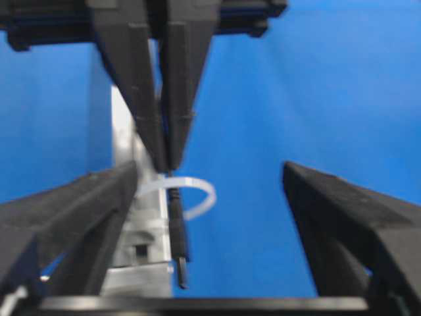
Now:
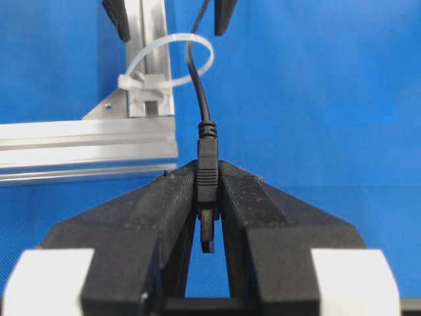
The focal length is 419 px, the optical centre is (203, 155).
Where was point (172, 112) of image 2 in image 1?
[166, 260]
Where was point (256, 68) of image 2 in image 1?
[265, 185]
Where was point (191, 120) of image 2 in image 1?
[191, 256]
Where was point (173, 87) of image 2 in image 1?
hidden
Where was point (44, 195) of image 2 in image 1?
out of view
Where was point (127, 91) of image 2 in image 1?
hidden
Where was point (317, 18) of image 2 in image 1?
[331, 120]
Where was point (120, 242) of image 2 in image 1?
on the gripper
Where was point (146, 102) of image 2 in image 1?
[135, 246]
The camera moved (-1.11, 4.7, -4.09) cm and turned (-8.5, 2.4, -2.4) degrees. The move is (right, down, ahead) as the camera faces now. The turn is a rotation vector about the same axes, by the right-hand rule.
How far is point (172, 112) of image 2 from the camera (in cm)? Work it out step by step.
Match in image 1: (166, 260)
Lens distortion: small
With the camera's turn undone = (166, 260) rotated by (8.5, -2.4, 2.4) degrees = (146, 194)
Shift in y = 194 - 112 = 82 px
Pixels from centre = 194 - 155 = 39 px
Depth = (focal length × move down - pixels from centre × move ahead) / shift = (419 × 4.7 - 39 × (-4.09)) / 82 = (1969.3 - (-159.51)) / 82 = 2128.81 / 82 = 26.0 cm
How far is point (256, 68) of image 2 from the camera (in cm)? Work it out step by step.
Match in image 1: (265, 185)
Lens distortion: small
With the camera's turn undone = (265, 185) rotated by (8.5, -2.4, 2.4) degrees = (247, 125)
Shift in y = 125 - 68 = 57 px
Pixels from centre = 125 - 155 = -30 px
Depth = (focal length × move down - pixels from centre × move ahead) / shift = (419 × 4.7 - (-30) × (-4.09)) / 57 = (1969.3 - 122.7) / 57 = 1846.6 / 57 = 32.4 cm
